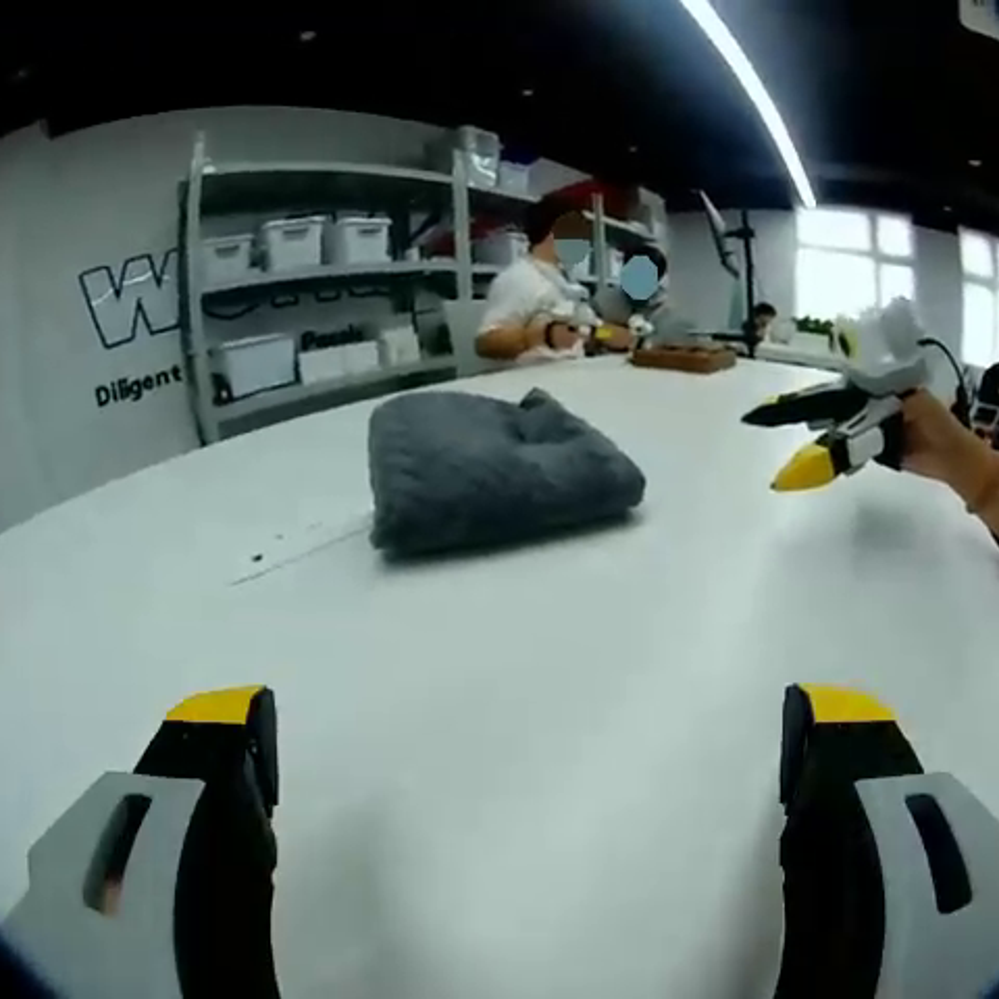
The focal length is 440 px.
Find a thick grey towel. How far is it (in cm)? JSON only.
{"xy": [467, 469], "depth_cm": 29.3}
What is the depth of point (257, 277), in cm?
147.9
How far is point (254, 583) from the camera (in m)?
0.270
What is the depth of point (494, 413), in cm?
34.3
